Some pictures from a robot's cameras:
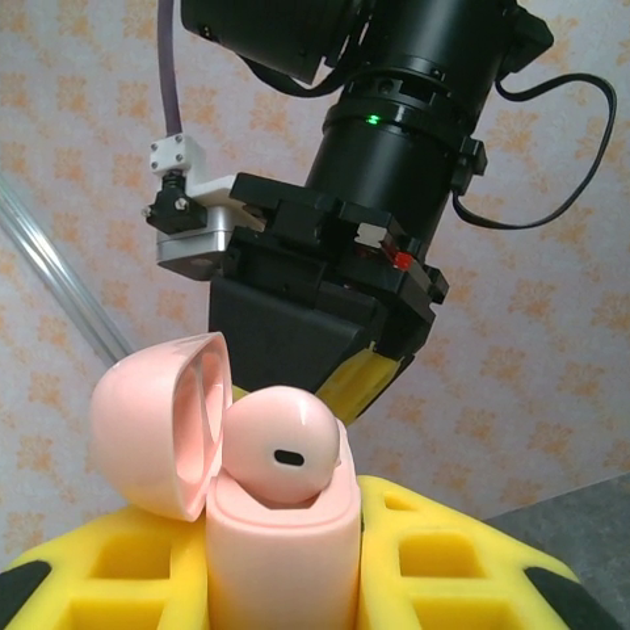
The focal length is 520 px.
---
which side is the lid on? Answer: left
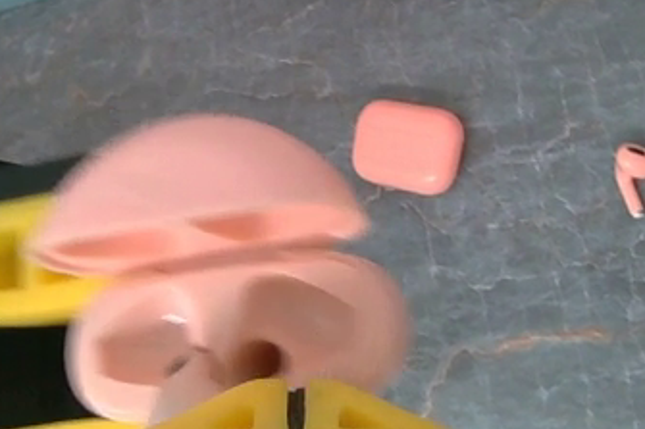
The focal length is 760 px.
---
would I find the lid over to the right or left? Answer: left
